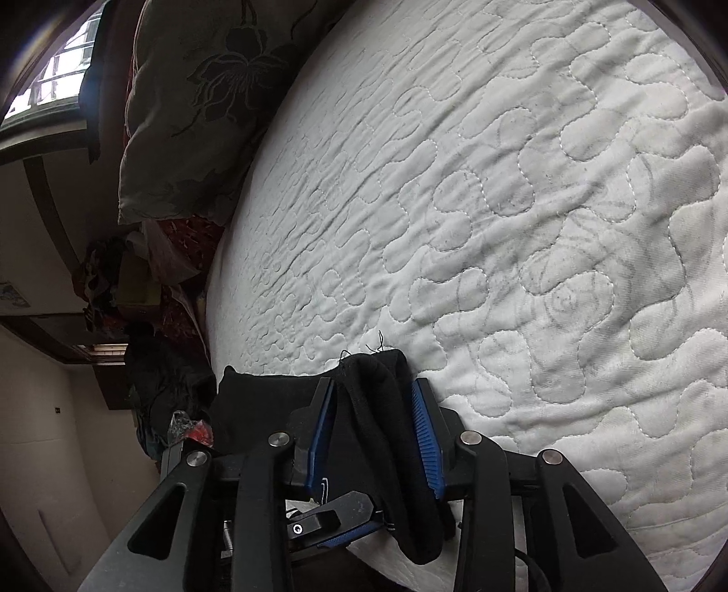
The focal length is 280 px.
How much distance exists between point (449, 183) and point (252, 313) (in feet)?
0.856

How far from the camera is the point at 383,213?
13.1 cm

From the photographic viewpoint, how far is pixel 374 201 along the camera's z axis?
0.445 feet

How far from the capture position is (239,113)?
28.7 cm

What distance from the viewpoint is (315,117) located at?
0.186m

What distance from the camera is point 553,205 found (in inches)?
2.68

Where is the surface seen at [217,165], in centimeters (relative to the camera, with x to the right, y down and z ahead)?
(-25.8, -24.7, 36.9)

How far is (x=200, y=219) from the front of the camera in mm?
598

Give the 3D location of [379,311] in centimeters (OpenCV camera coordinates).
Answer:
(0.4, -0.1, 13.7)

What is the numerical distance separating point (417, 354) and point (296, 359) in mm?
129

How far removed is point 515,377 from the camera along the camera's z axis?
0.083 meters

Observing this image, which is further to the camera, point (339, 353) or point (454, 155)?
point (339, 353)

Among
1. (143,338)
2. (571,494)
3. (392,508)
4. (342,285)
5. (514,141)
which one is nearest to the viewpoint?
(571,494)

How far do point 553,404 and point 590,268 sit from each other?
0.043m

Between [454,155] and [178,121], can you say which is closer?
[454,155]

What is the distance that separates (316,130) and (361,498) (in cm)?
24.8

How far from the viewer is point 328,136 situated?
0.170 m
